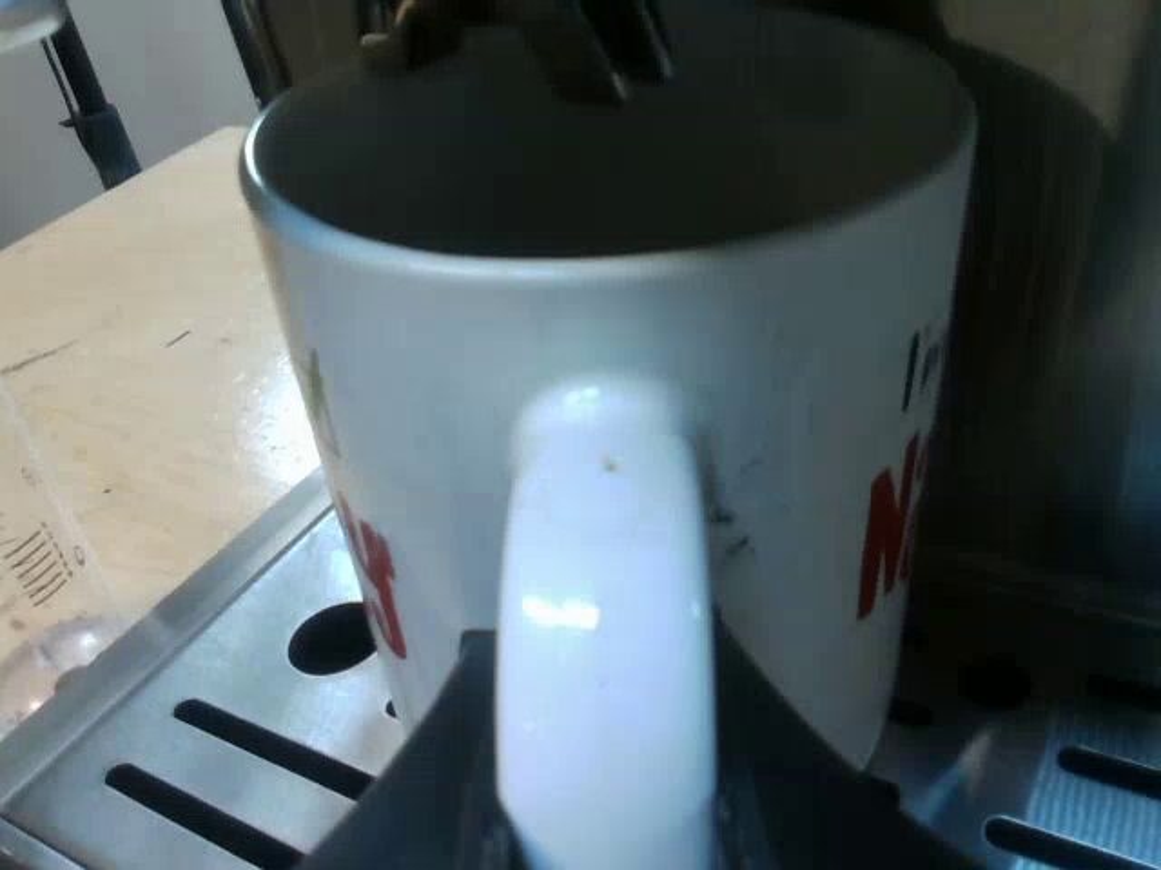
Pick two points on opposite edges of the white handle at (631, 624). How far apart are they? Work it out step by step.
Actual span ≈ 1.7 cm
Edge pixels: (499, 624), (710, 624)
Span in pixels = 710 − 499 = 211 px
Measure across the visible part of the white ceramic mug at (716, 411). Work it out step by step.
Actual span ≈ 7.4 cm
Edge pixels: (344, 516), (938, 350)
Span in pixels = √((938 − 344)² + (516 − 350)²) = 617 px
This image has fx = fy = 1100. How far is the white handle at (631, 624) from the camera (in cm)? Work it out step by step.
Distance = focal length × actual span ÷ span in pixels = 1100 × 1.7 ÷ 211 = 8.9 cm
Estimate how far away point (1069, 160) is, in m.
0.14
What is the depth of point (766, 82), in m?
0.13
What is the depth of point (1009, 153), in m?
0.15
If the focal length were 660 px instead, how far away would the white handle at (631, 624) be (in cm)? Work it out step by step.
Distance = focal length × actual span ÷ span in pixels = 660 × 1.7 ÷ 211 = 5.3 cm
